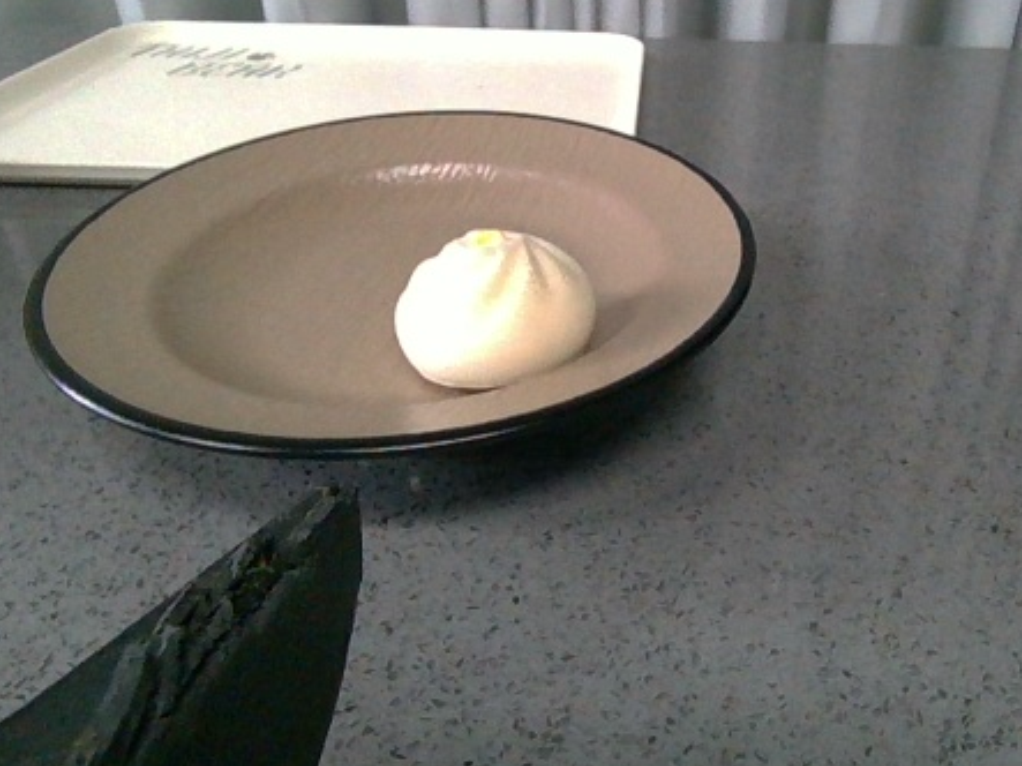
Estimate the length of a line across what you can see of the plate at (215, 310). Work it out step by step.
Real span ≈ 21.2 cm
Edges: (25, 324), (752, 244)
Span in the image = √((752 - 25)² + (324 - 244)²) = 731 px
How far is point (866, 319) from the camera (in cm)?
35.6
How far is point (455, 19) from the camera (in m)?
0.716
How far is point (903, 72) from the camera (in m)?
0.657
